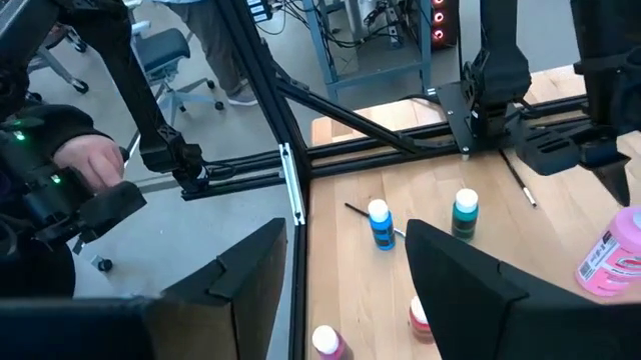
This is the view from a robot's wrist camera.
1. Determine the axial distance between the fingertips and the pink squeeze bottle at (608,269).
21.2 cm
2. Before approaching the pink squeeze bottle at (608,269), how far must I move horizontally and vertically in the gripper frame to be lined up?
right 31.9 cm, then down 17.2 cm
